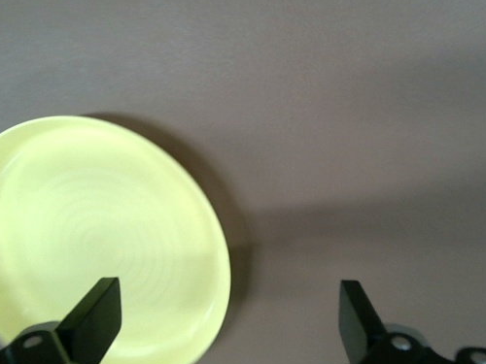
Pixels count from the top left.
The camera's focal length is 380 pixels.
| the plate at [93, 243] lateral displacement | Left: 9.7 cm. |
